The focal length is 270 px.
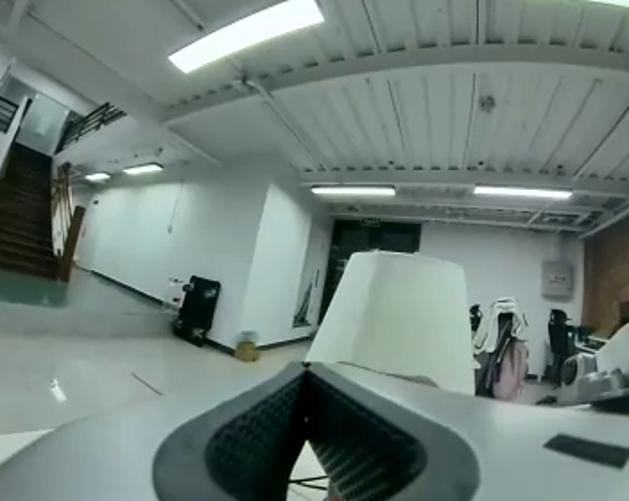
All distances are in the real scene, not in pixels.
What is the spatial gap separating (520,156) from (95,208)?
27.410ft

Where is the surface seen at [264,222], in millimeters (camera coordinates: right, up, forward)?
(-682, 377, 3596)

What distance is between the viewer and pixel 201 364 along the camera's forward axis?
8.979 ft

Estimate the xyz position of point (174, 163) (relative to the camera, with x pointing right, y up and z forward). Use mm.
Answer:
(-2621, 1622, 4523)

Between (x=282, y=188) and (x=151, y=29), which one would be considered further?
(x=282, y=188)

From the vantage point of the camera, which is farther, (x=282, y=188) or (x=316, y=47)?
(x=282, y=188)

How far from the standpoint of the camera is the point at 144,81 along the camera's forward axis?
2.37m

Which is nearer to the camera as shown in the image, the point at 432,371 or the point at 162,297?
the point at 432,371

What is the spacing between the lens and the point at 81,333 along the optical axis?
237.7cm

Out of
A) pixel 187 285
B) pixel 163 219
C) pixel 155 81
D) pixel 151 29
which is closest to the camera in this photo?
pixel 151 29

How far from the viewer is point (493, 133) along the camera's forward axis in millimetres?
2441

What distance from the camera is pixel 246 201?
3.68m

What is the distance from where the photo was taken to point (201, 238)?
3866 millimetres

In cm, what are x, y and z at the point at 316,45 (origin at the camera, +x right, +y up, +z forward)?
(3.1, 163.8, 181.6)

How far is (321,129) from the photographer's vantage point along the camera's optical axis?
3.05 meters

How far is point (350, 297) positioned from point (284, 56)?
2.41 metres

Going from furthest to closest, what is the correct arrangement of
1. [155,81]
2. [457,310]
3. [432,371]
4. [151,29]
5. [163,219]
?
[163,219] > [155,81] > [151,29] > [457,310] > [432,371]

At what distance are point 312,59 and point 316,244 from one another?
3706mm

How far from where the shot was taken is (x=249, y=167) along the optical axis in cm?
378.6

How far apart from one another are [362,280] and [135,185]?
616.8 centimetres

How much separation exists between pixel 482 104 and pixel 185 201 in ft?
14.18

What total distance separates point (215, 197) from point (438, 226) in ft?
13.41

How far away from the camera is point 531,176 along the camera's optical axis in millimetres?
2938
